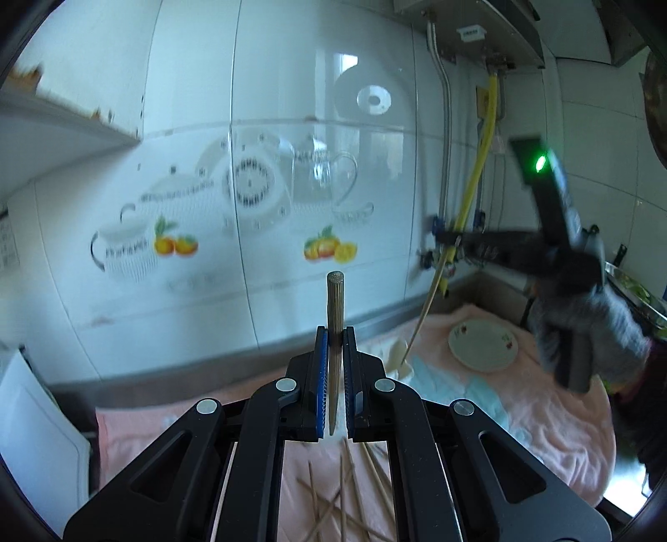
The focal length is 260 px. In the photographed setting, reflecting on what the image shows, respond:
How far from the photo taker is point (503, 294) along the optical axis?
62.5 centimetres

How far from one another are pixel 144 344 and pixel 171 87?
386 mm

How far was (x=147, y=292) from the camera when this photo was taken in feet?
0.988

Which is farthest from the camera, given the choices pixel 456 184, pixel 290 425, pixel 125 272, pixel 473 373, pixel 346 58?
pixel 456 184

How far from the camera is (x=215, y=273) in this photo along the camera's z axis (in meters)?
0.348

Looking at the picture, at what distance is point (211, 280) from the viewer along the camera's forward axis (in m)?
0.348

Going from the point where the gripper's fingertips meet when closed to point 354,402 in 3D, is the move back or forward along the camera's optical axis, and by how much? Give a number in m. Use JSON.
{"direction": "back", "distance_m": 0.059}

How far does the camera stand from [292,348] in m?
0.437

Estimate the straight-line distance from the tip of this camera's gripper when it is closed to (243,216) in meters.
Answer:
0.269

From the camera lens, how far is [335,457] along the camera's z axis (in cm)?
33.2

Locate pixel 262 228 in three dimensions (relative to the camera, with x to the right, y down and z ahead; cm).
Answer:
(-10.7, -6.0, 35.9)

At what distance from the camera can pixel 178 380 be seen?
34.5cm

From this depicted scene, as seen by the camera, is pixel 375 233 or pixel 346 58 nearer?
pixel 346 58

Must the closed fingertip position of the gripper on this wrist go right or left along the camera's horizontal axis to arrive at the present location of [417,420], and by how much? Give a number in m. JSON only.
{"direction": "right", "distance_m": 0.022}

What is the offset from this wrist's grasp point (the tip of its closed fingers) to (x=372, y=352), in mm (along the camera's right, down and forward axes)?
(58, 97, 262)

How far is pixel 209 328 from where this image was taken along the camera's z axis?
0.372m

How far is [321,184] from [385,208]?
13.6 centimetres

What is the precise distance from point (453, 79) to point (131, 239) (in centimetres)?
68.3

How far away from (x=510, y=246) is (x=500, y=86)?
1.635ft

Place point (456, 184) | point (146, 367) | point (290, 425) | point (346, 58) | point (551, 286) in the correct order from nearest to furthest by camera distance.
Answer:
point (290, 425)
point (551, 286)
point (346, 58)
point (146, 367)
point (456, 184)

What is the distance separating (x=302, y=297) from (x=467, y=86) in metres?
0.615

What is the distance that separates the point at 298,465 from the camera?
316mm

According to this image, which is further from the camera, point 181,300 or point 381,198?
point 381,198

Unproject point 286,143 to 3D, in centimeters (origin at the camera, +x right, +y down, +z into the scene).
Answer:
(-7.1, -17.9, 32.8)

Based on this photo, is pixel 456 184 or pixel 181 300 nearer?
pixel 181 300

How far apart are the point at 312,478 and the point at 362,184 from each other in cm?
48.1

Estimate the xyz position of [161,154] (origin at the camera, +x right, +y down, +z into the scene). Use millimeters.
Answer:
(-226, -148, 251)
